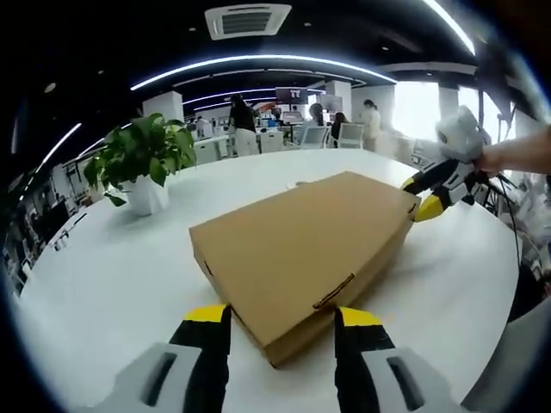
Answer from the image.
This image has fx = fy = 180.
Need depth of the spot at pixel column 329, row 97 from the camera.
Approximately 2.935 meters.
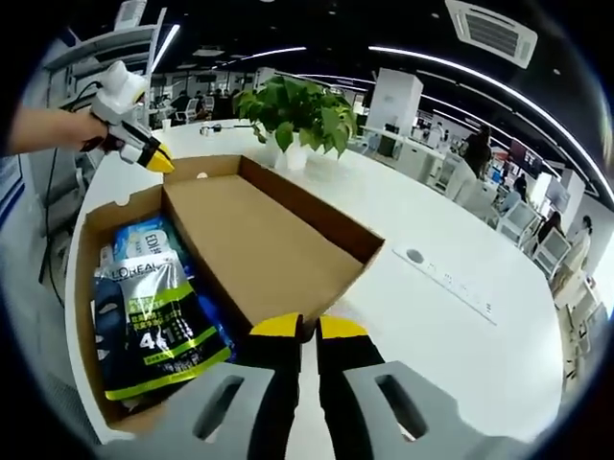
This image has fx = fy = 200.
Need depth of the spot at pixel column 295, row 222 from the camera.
Approximately 0.254 meters.
